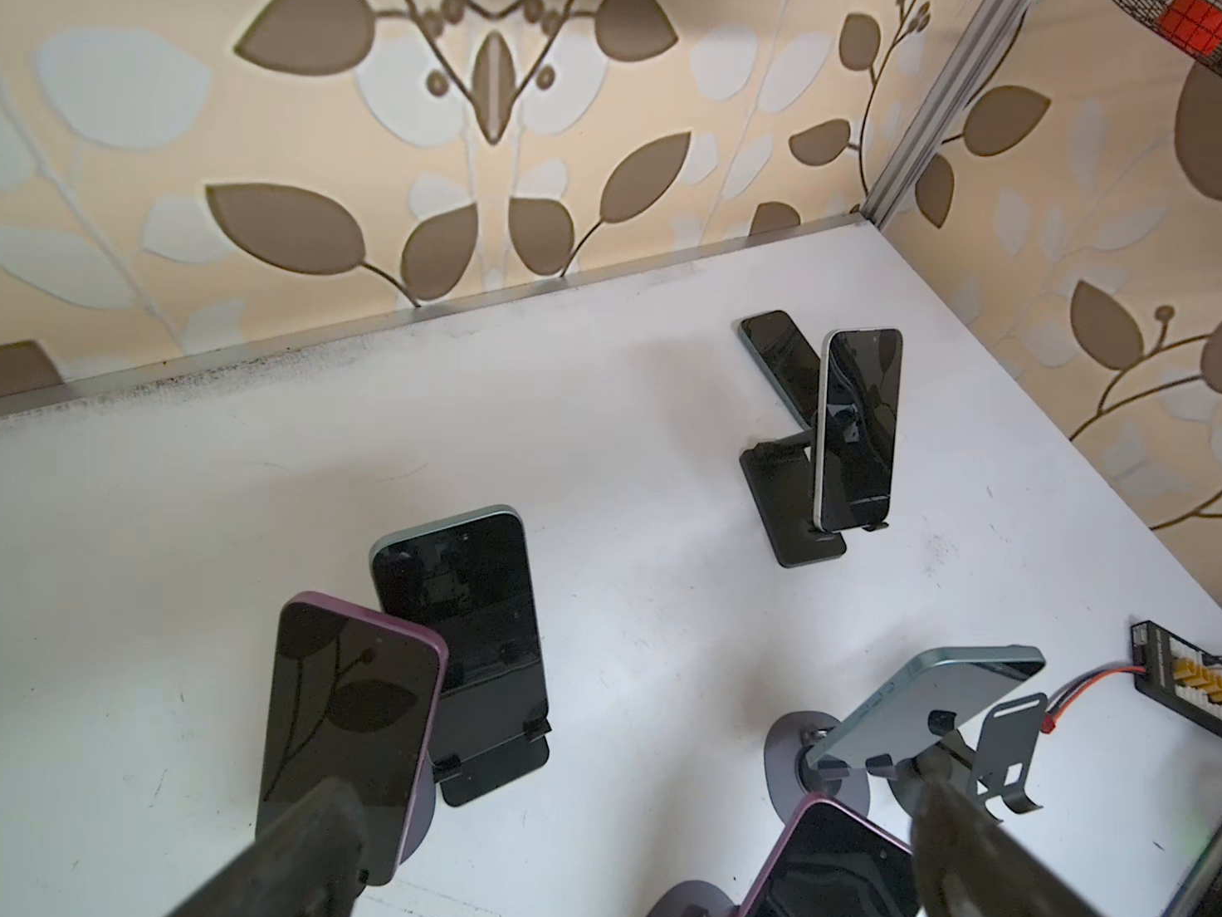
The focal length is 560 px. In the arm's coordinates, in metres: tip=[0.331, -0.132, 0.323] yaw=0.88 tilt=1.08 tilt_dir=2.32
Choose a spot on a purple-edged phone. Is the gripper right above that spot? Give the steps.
Purple-edged phone: pixel (349, 731)
Going straight down, the gripper lands at: (525, 869)
Offset right in the image ≈ -0.090 m
Offset up in the image ≈ 0.045 m
Image right, in the arm's axes = (cos(yaw), sin(yaw)) = (cos(0.88), sin(0.88)) = (0.637, 0.771)
Image up, in the arm's axes = (-sin(yaw), cos(yaw)) = (-0.771, 0.637)
Move = offset right × image right + offset up × image up = -0.090 × (0.637, 0.771) + 0.045 × (-0.771, 0.637) = (-0.092, -0.041) m
Target = tip + move = (0.331, -0.132) + (-0.092, -0.041) = (0.239, -0.173) m
Length of the move = √((-0.092)² + (-0.041)²) = 0.101 m
Lined up (within 0.02 m)? 0.101 ≥ 0.02, so no
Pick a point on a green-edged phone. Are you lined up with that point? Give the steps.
Green-edged phone: pixel (461, 619)
Going straight down, the gripper lands at: (525, 869)
Offset right in the image ≈ -0.051 m
Offset up in the image ≈ 0.096 m
Image right, in the arm's axes = (cos(yaw), sin(yaw)) = (cos(0.88), sin(0.88)) = (0.637, 0.771)
Image up, in the arm's axes = (-sin(yaw), cos(yaw)) = (-0.771, 0.637)
Move = offset right × image right + offset up × image up = -0.051 × (0.637, 0.771) + 0.096 × (-0.771, 0.637) = (-0.107, 0.022) m
Target = tip + move = (0.331, -0.132) + (-0.107, 0.022) = (0.224, -0.110) m
Length of the move = √((-0.107)² + 0.022²) = 0.109 m
Lined up (within 0.02 m)? 0.109 ≥ 0.02, so no
